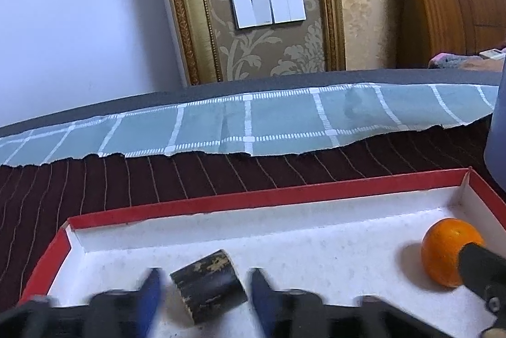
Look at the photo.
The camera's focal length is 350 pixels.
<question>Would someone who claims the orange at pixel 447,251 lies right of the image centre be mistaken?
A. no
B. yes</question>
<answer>A</answer>
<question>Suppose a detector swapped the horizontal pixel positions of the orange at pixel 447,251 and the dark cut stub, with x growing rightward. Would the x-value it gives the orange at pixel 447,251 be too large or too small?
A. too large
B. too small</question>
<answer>B</answer>
